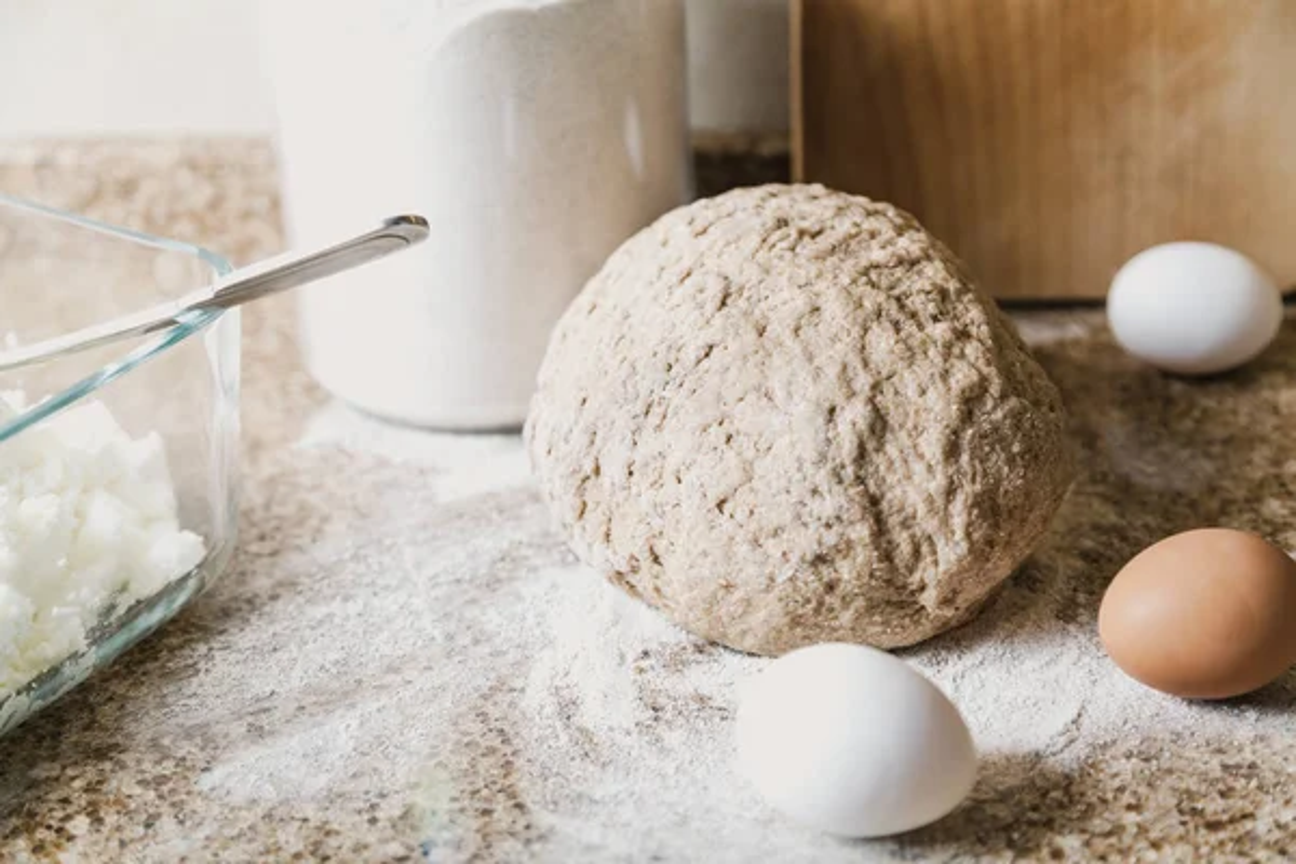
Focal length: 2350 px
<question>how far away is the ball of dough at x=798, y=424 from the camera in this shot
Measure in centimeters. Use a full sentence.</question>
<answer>The ball of dough at x=798, y=424 has a depth from the camera of 60.3 cm.</answer>
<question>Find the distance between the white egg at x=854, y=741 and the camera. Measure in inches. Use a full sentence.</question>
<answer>The depth of the white egg at x=854, y=741 is 21.2 in.</answer>
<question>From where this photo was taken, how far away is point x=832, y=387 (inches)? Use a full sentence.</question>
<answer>In camera coordinates, point x=832, y=387 has a depth of 23.9 in.</answer>
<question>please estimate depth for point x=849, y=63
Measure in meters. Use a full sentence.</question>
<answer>From the viewpoint of this photo, point x=849, y=63 is 0.796 m away.</answer>
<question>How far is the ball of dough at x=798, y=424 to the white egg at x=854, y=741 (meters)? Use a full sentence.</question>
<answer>As the crow flies, the ball of dough at x=798, y=424 to the white egg at x=854, y=741 is 0.098 m.</answer>
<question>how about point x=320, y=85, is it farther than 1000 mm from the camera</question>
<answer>No.</answer>
